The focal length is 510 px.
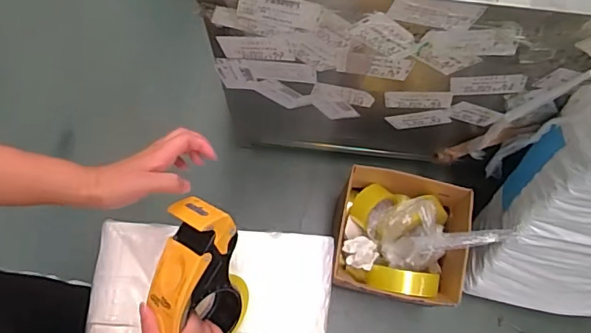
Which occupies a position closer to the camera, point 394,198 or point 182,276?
point 182,276

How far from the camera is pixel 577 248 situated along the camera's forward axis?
1.108 meters

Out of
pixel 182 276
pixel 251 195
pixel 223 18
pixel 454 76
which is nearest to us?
pixel 182 276

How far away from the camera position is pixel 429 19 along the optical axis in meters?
0.772

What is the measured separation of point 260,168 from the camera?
1.652m

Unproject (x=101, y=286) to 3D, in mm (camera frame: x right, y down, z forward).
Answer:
(-246, 153, 649)

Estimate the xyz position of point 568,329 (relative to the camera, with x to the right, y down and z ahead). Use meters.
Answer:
(0.743, 0.443, 1.392)

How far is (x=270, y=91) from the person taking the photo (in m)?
1.091

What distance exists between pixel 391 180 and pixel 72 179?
86.5 centimetres

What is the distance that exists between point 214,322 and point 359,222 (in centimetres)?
71.4

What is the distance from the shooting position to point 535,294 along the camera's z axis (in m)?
1.293

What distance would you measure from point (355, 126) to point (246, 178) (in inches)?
20.31

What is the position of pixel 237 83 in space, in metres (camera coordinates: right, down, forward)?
(-0.120, -0.172, 1.062)

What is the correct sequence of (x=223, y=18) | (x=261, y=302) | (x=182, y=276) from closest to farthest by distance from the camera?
(x=182, y=276)
(x=261, y=302)
(x=223, y=18)

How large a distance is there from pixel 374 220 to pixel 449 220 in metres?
0.182

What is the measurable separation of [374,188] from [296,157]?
0.408 meters

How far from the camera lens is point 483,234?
1143 millimetres

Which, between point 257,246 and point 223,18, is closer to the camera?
point 257,246

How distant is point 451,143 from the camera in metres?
1.254

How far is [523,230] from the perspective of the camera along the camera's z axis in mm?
1101

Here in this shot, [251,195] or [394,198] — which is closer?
[394,198]

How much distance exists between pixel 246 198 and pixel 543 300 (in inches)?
34.90

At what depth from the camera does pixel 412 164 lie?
1507 mm
